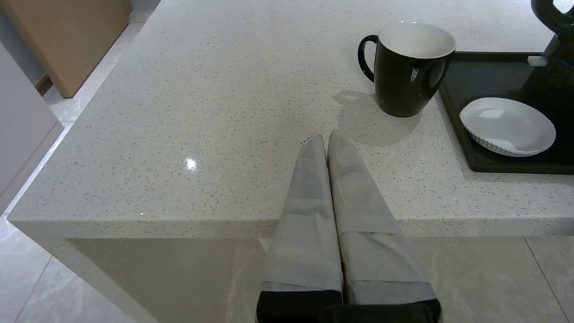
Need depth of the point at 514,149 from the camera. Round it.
About 39 centimeters from the camera.
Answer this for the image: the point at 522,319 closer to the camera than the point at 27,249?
yes
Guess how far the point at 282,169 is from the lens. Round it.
Close to 39 centimeters.
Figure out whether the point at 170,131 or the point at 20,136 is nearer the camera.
The nearer one is the point at 170,131.
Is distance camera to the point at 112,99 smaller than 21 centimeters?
no
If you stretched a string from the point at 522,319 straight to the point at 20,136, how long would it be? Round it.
208 centimeters
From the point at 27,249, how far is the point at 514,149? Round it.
I'd say 163 centimeters.
